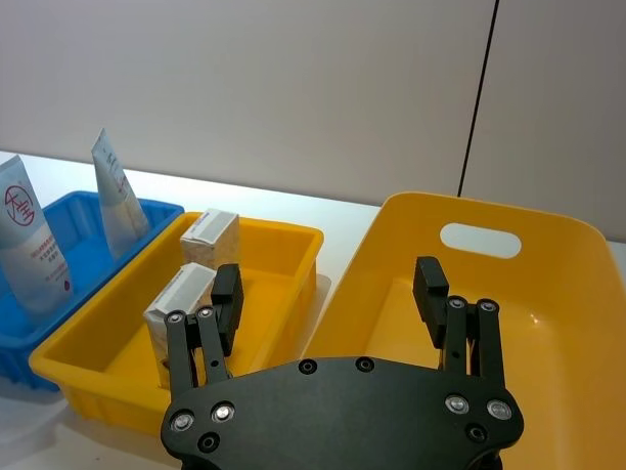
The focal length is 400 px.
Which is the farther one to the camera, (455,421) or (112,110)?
(112,110)

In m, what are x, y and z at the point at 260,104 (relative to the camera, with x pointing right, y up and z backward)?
(-0.082, 0.203, -0.626)

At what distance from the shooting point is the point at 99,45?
2.104 ft

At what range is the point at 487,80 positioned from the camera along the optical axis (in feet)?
1.633

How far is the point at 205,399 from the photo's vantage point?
0.113m

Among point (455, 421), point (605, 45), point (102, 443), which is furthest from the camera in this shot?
point (605, 45)

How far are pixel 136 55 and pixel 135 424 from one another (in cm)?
55.7

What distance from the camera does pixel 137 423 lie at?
12.57 inches

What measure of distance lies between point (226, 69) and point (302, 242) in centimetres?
32.6

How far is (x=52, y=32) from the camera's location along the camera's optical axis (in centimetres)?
65.0

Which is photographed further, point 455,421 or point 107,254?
point 107,254

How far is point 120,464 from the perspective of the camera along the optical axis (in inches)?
12.24

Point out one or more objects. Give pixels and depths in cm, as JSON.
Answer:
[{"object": "handle cut-out", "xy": [480, 240], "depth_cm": 56.2}, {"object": "basket", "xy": [556, 327], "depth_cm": 40.6}]

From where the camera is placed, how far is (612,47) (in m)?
0.435

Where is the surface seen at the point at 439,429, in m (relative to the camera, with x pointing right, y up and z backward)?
(0.032, -0.049, -0.101)

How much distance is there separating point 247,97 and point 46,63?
37.4cm

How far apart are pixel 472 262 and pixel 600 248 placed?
0.403ft

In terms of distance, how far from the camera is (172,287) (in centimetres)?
31.4
